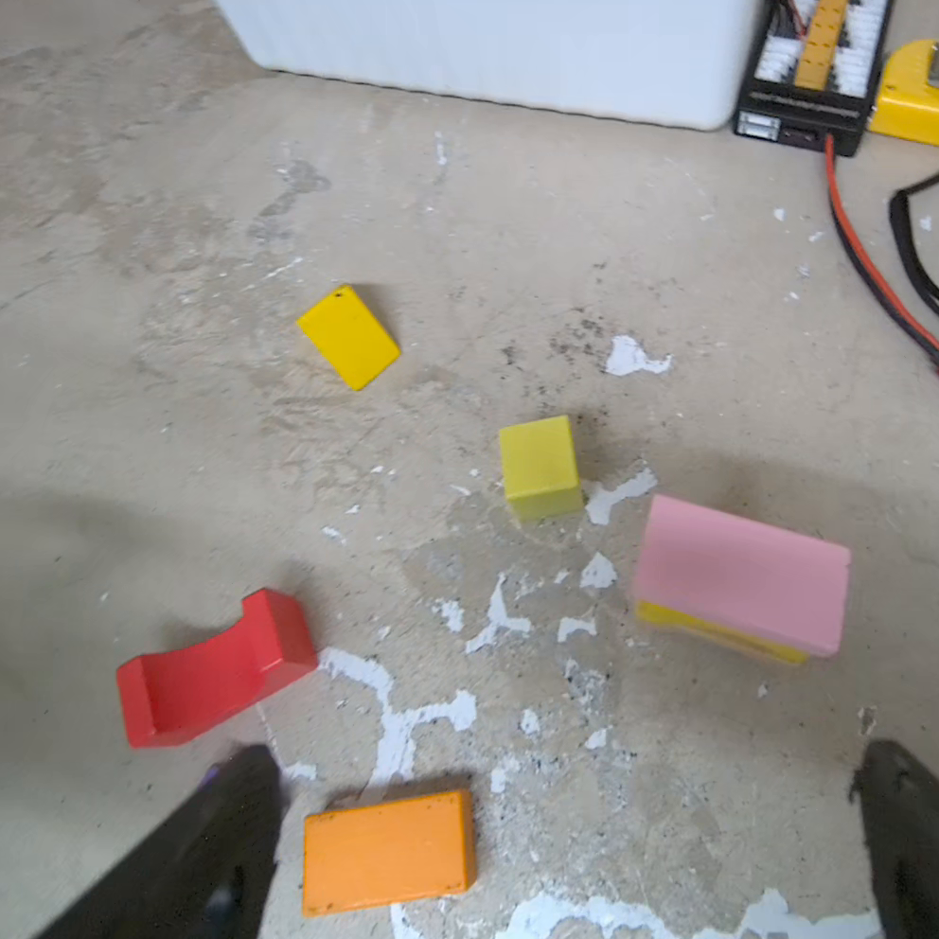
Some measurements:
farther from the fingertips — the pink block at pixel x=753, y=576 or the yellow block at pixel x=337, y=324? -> yellow block
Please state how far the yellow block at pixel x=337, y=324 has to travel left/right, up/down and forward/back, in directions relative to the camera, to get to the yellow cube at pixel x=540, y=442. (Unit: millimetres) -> right 99; down 51; back 45
